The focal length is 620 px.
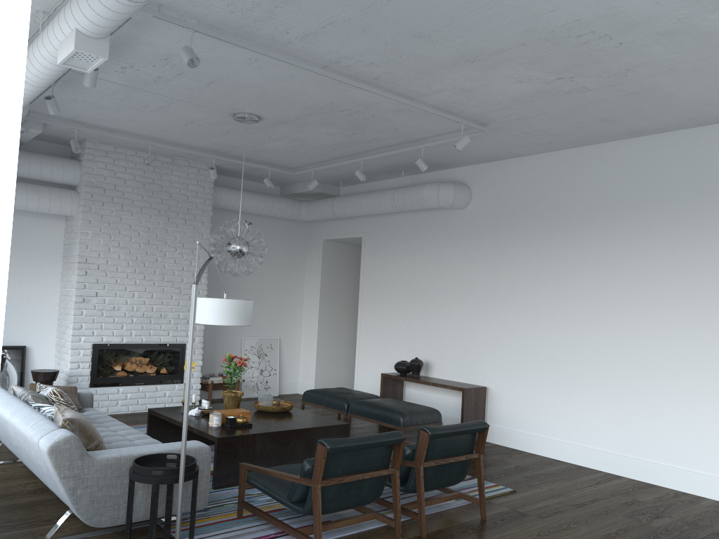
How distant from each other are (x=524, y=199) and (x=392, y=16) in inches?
143

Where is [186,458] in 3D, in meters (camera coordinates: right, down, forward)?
(-1.02, 1.12, 3.68)

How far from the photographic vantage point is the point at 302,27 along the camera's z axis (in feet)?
13.1

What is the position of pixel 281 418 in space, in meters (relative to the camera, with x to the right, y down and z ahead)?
(-0.71, 1.35, 5.64)

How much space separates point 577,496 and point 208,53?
14.8ft

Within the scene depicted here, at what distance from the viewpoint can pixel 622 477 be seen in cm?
579

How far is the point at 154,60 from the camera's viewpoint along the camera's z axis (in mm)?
4685

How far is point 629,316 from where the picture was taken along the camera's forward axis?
5914mm

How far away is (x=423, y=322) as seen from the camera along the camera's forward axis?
7.94 metres

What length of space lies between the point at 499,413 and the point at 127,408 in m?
4.41

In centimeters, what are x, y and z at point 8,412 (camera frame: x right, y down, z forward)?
(-233, 95, 415)

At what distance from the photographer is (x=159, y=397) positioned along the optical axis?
781 cm

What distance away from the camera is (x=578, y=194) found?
6.42 m

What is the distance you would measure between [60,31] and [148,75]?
73.7 inches

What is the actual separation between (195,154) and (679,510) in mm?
6055

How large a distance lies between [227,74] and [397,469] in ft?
10.6

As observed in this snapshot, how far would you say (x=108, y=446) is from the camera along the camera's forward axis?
14.1 feet

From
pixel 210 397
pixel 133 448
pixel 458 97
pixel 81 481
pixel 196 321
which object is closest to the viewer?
pixel 81 481

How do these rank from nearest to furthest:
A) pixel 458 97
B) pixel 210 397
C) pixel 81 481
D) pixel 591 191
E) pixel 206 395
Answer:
1. pixel 81 481
2. pixel 458 97
3. pixel 591 191
4. pixel 210 397
5. pixel 206 395

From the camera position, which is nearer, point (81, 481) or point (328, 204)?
point (81, 481)

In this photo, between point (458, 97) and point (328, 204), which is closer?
point (458, 97)

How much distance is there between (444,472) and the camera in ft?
14.2

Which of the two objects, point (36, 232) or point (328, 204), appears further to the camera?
point (328, 204)
